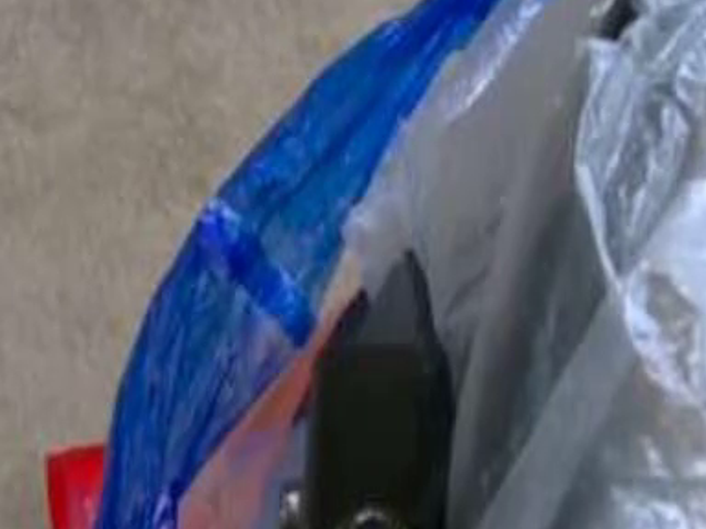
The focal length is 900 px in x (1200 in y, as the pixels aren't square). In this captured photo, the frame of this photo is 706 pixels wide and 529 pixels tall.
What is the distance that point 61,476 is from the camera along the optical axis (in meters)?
0.416

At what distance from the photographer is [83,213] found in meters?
0.485

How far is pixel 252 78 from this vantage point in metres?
0.566

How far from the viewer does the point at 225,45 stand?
565 mm

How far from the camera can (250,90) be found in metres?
0.562

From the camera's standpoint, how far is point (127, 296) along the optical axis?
1.579 ft

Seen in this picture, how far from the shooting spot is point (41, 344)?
1.480 feet

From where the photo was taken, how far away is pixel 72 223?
0.480 metres

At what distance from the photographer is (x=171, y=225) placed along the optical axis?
0.508 metres
